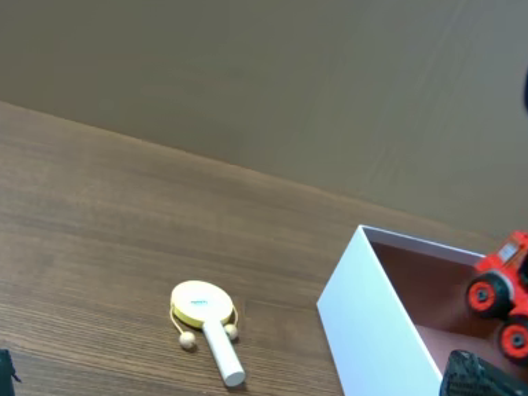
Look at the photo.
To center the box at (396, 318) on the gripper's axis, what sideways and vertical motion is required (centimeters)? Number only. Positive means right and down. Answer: [10.8, 11.7]
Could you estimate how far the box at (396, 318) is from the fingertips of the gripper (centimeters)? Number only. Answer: 22.6
